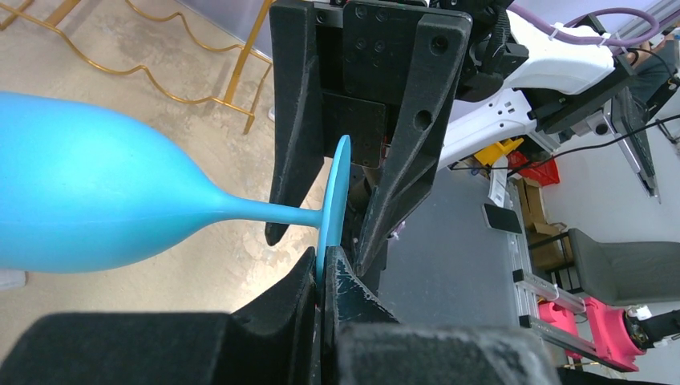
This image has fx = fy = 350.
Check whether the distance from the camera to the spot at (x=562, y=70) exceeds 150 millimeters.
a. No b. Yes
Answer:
b
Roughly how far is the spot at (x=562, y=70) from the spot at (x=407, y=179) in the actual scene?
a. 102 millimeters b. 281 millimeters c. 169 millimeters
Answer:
b
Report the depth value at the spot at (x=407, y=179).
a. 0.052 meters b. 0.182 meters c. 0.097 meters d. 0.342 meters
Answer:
b
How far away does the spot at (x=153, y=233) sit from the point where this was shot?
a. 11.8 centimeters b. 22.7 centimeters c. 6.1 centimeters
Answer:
a
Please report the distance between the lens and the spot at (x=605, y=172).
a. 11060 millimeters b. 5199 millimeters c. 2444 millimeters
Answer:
c
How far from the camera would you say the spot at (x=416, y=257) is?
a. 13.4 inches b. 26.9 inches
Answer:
b
